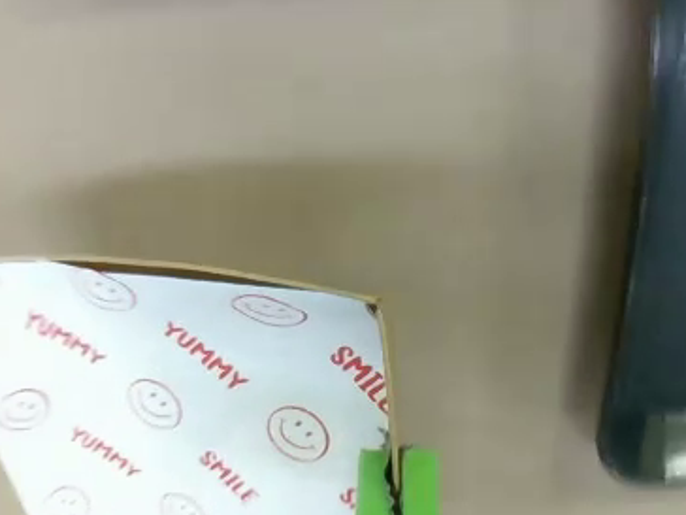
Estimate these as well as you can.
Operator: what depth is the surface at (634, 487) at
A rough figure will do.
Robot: 28 cm
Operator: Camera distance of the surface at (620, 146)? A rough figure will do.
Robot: 22 cm
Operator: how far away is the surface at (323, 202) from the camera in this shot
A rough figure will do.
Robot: 24 cm
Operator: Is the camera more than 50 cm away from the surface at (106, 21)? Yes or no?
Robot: no
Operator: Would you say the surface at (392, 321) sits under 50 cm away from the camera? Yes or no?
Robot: yes
